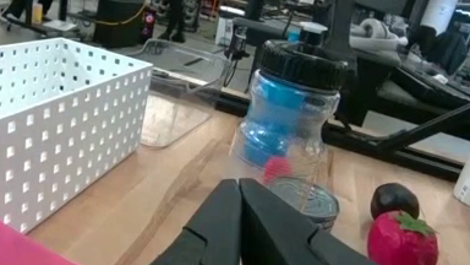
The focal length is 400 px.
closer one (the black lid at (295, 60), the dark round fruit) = the black lid
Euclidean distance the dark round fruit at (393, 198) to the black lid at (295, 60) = 293 millimeters
